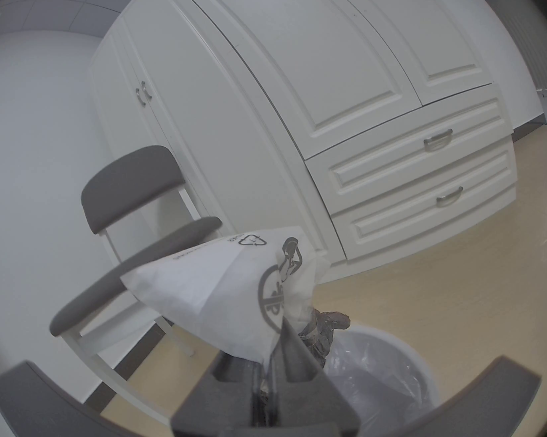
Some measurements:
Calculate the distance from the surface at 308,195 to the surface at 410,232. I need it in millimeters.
361mm

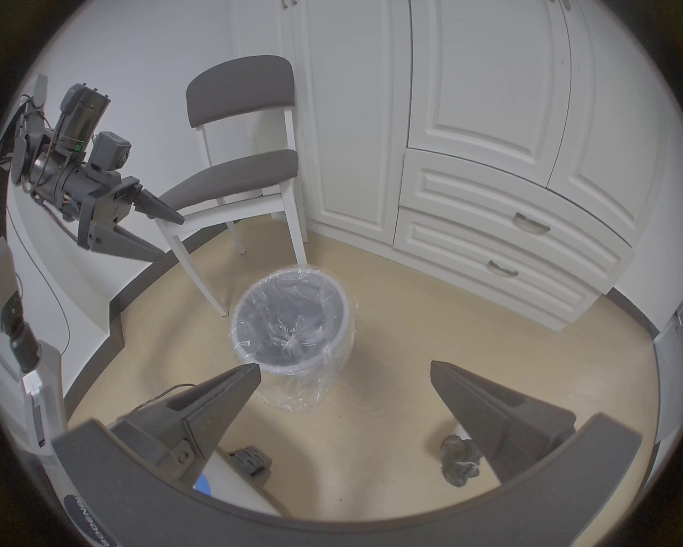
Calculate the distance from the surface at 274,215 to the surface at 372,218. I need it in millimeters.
684mm

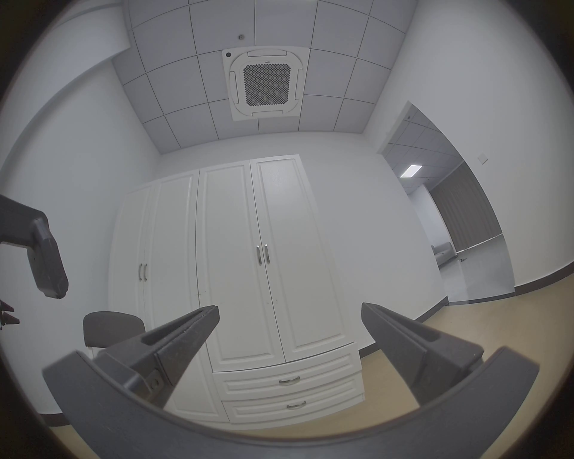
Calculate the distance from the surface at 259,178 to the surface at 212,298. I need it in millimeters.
820mm

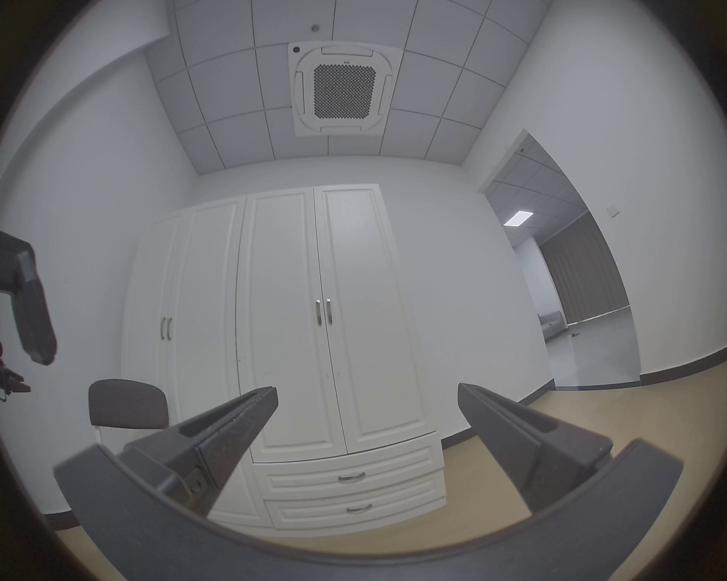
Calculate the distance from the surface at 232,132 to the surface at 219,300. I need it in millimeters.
1840mm

